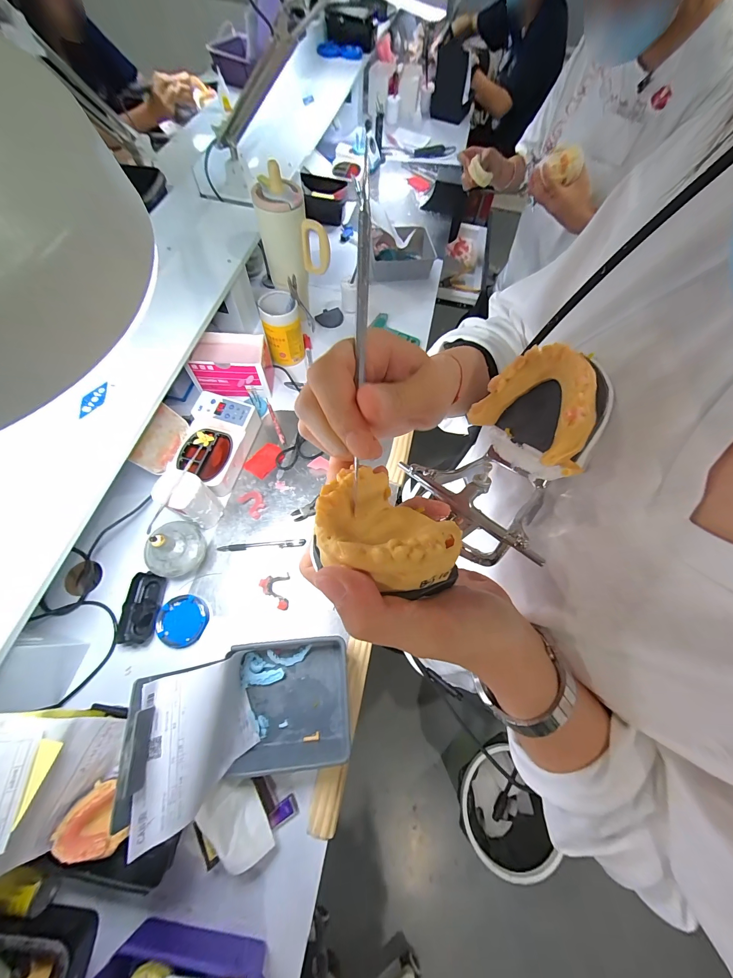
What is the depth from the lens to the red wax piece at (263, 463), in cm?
67.2
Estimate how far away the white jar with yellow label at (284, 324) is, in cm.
72.5
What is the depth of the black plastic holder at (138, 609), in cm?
53.3
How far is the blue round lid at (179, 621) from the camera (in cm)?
53.6
